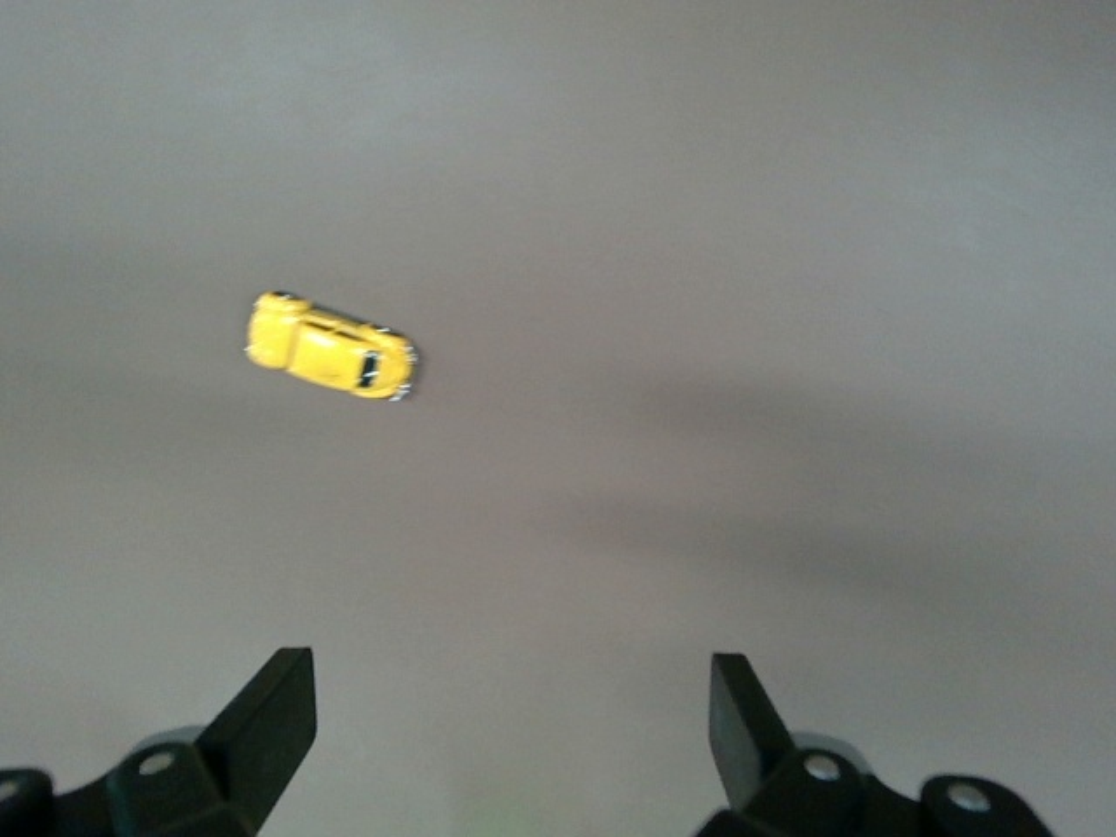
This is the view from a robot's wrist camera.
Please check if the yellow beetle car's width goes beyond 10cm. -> no
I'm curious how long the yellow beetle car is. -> about 10.9cm
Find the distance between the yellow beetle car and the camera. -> about 42.5cm
